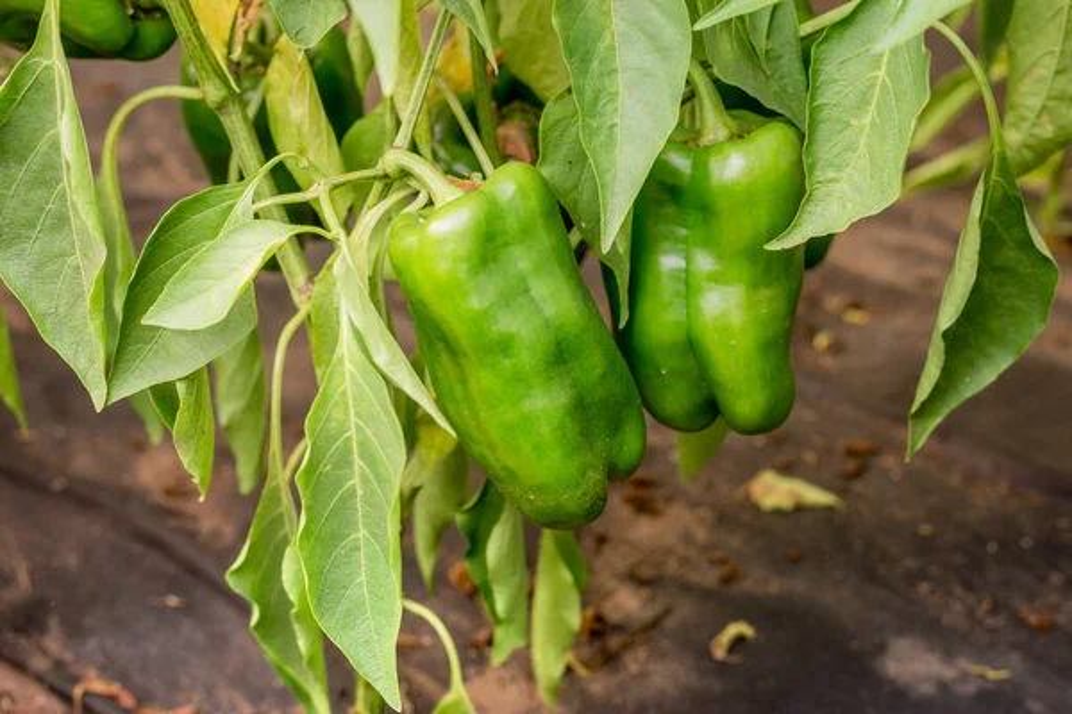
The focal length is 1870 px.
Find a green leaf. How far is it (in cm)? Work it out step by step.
Position in the image: (354, 513)
Edges: (343, 323), (393, 705)
Size in the image = sqrt((393 - 343)^2 + (705 - 323)^2) = 385 px
Actual size ≈ 12.1 cm
Distance = focal length * actual size / size in the image = 1870 * 12.1 / 385 = 58.8 cm
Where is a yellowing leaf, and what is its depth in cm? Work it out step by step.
Position in the image: (788, 493)
Edges: (749, 486), (844, 504)
Size in the image = sqrt((844 - 749)^2 + (504 - 486)^2) = 97 px
Actual size ≈ 5.7 cm
Distance = focal length * actual size / size in the image = 1870 * 5.7 / 97 = 109.9 cm
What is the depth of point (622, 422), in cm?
65.2
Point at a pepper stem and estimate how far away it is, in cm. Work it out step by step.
Position in the image: (710, 107)
Edges: (694, 59), (720, 140)
Size in the image = sqrt((720 - 694)^2 + (140 - 59)^2) = 85 px
Actual size ≈ 2.9 cm
Distance = focal length * actual size / size in the image = 1870 * 2.9 / 85 = 63.8 cm
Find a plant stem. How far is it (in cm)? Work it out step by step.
Position in the image: (277, 388)
Edges: (272, 466), (301, 307)
Size in the image = sqrt((301 - 272)^2 + (466 - 307)^2) = 162 px
Actual size ≈ 5.8 cm
Distance = focal length * actual size / size in the image = 1870 * 5.8 / 162 = 67.0 cm
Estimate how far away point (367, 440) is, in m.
0.59
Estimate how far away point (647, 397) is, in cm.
67.7
